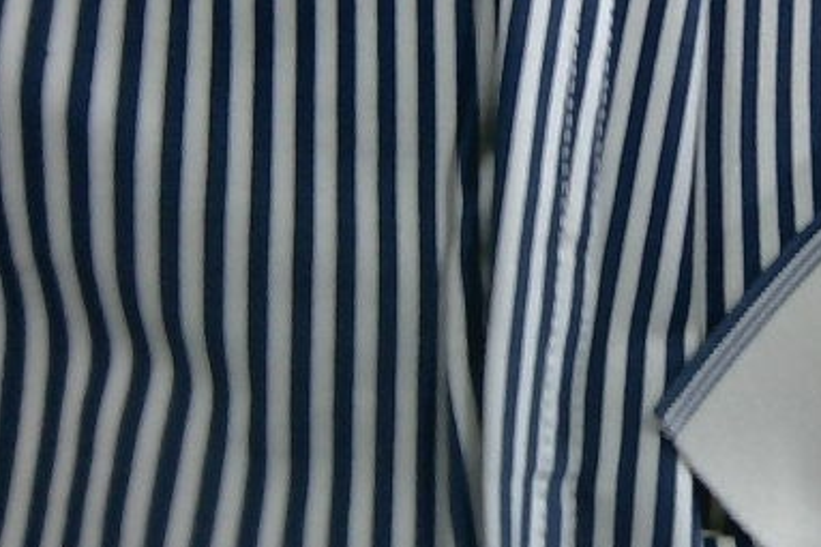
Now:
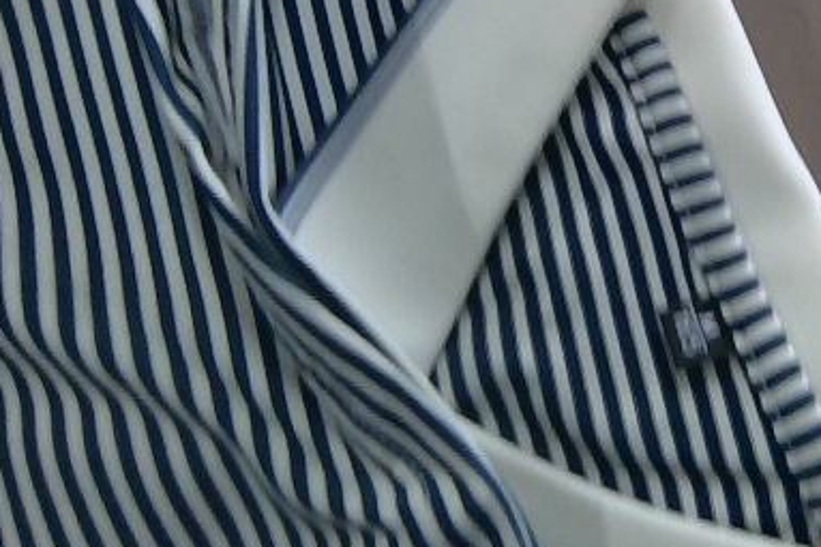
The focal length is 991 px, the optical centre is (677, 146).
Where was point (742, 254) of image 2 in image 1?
out of view
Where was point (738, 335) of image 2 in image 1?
out of view
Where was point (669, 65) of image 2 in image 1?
out of view
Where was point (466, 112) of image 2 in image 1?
out of view
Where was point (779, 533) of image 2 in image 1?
out of view
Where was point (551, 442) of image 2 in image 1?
out of view
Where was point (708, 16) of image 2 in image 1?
out of view
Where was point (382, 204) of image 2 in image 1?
out of view
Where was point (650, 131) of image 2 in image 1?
out of view
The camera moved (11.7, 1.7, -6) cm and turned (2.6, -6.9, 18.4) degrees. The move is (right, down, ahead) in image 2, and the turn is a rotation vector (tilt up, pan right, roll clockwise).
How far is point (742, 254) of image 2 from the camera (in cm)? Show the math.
Same point in image 1: out of view, so can't triangulate
Depth ≈ 21.4 cm
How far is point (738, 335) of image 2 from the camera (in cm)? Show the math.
Same point in image 1: out of view, so can't triangulate
Depth ≈ 21.0 cm
